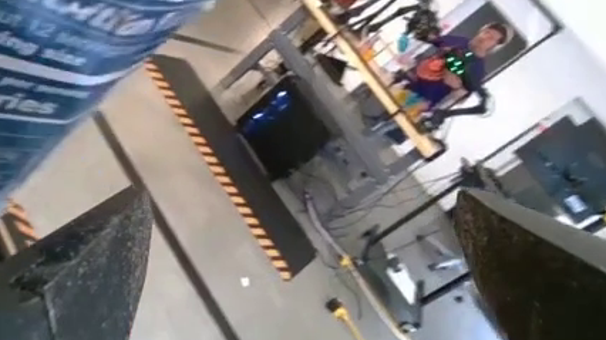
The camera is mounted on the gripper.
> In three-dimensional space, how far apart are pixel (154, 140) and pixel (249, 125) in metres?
0.84 m
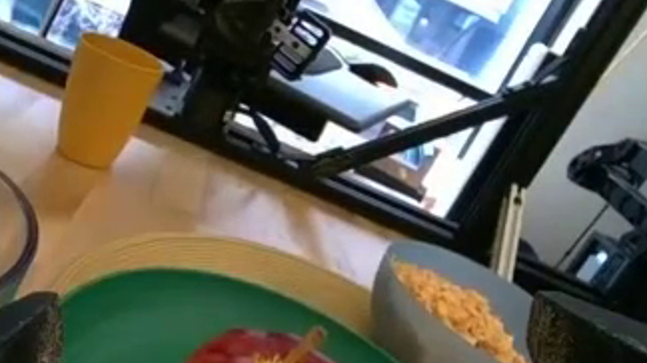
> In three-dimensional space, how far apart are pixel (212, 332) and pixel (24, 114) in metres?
0.34 m
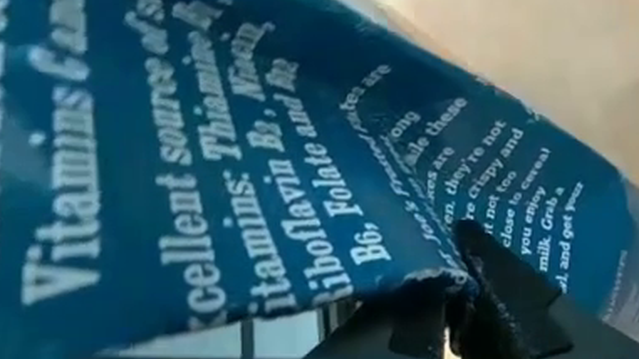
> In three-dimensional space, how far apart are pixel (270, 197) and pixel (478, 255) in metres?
0.04 m
